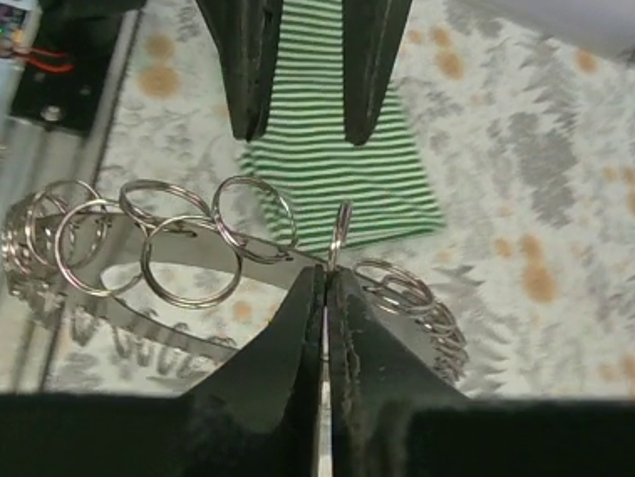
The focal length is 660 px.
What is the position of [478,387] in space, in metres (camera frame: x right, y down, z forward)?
(0.156, 0.144, 0.641)

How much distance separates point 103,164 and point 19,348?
16.9 centimetres

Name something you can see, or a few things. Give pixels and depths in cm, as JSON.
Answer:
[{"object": "cloth", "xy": [352, 174], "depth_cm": 65.7}]

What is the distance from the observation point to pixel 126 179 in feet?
1.892

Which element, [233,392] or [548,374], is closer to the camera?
[233,392]

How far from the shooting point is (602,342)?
2.367 feet

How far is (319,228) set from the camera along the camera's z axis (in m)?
0.616

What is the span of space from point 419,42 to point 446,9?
3.15 inches

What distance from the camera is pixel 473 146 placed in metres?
0.748

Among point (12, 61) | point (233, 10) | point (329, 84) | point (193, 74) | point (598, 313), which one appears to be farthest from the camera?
point (598, 313)

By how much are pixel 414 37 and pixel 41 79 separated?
0.425m

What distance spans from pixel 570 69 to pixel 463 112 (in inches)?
8.61

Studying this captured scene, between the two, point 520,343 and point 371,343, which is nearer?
point 371,343

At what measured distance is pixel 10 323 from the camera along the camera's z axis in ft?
1.651

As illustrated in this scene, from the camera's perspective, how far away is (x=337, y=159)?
2.152ft

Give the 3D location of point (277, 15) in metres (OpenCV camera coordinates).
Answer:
(-0.009, -0.052, 0.151)

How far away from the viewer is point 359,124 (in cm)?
16.6

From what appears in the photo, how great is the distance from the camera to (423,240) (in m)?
0.676
